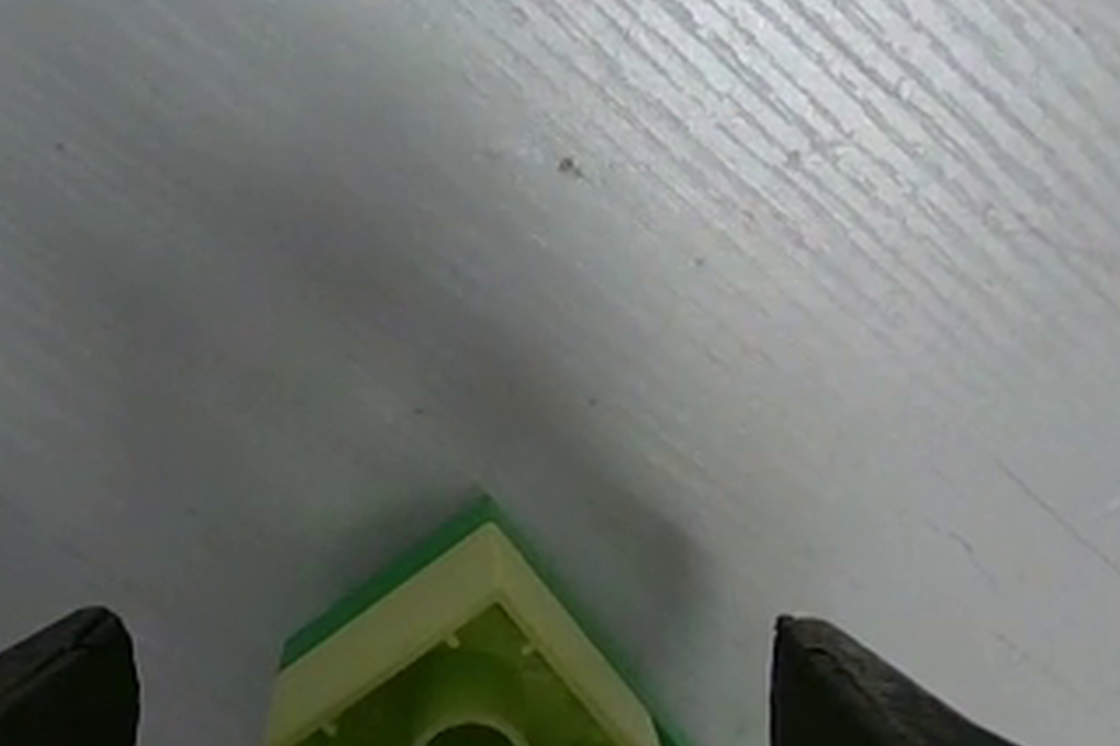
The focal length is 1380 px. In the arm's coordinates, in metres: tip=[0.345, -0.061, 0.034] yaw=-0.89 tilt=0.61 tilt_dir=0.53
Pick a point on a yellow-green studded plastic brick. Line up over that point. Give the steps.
Yellow-green studded plastic brick: pixel (456, 726)
Spot straight below the gripper: (445, 647)
Offset right in the image: about 0.001 m
Offset up in the image: about -0.008 m
Image right, in the arm's axes = (cos(yaw), sin(yaw)) = (cos(-0.89), sin(-0.89)) = (0.629, -0.777)
Image up, in the arm's axes = (-sin(yaw), cos(yaw)) = (0.777, 0.629)
Move = offset right * image right + offset up * image up = 0.001 * (0.629, -0.777) + (-0.008) * (0.777, 0.629) = (-0.006, -0.006) m
Target = tip + move = (0.345, -0.061) + (-0.006, -0.006) = (0.339, -0.067) m
Length of the move = sqrt((-0.006)^2 + (-0.006)^2) = 0.008 m
Lined up already (within 0.02 m)? 0.008 < 0.02, so yes
